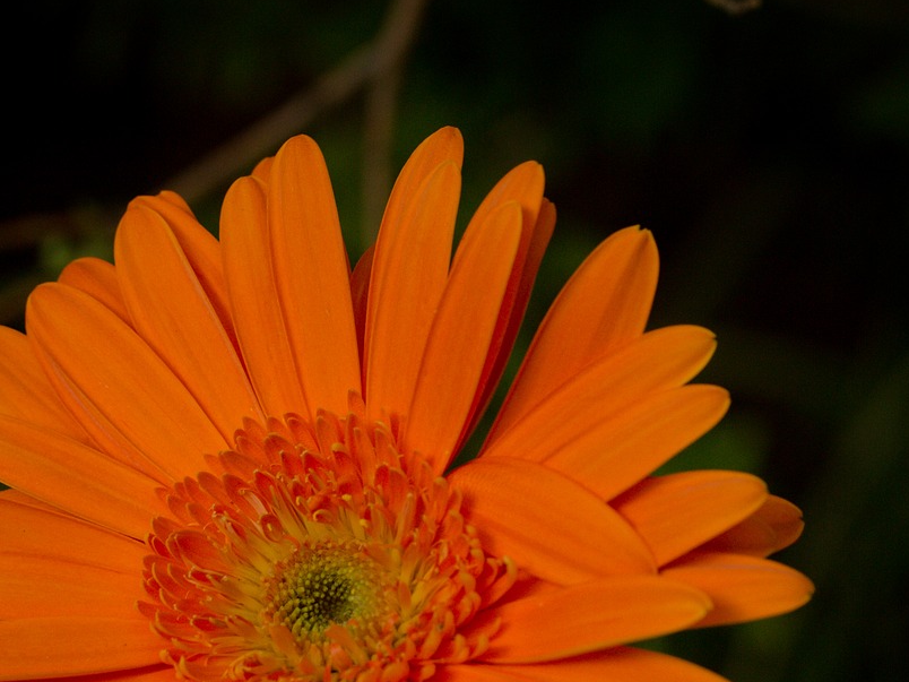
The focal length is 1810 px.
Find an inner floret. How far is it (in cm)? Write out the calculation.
Position in the image: (317, 575)
Edge pixels: (146, 584), (511, 563)
Apparent span = sqrt((511 - 146)^2 + (584 - 563)^2) = 366 px
Actual span: about 3.8 cm
Depth = focal length * actual span / apparent span = 1810 * 3.8 / 366 = 18.8 cm
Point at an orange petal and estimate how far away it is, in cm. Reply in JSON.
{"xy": [11, 653], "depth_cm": 17.4}
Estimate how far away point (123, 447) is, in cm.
18.4
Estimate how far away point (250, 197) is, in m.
0.17
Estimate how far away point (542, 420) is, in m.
0.17
